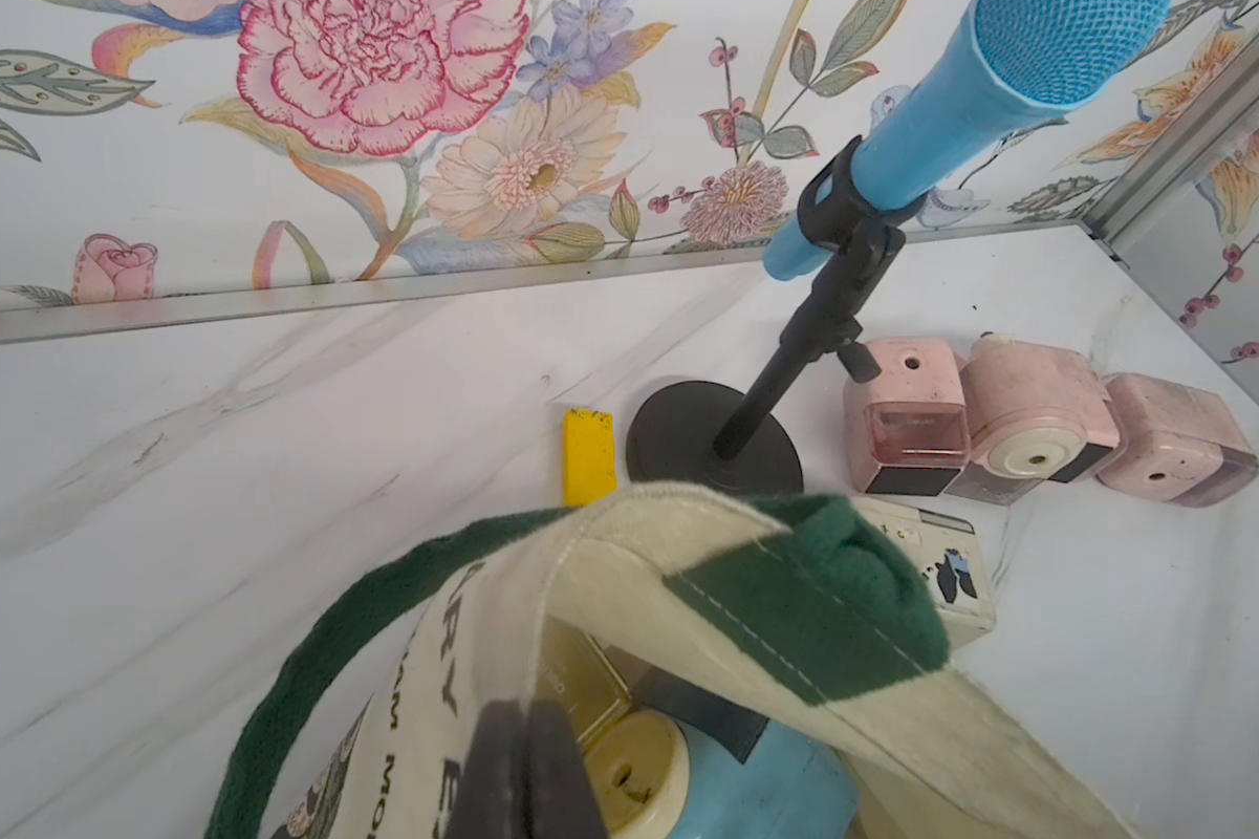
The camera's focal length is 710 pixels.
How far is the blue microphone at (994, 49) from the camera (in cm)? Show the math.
Actual size ≈ 4.2 cm
Edges: (966, 8), (1043, 121)
Apparent size = √((1043 − 966)² + (121 − 8)²) = 137 px
Depth = focal length × actual size ÷ apparent size = 710 × 4.2 ÷ 137 = 21.8 cm
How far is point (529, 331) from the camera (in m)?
0.482
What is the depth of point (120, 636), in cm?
32.7
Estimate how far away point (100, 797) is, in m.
0.290
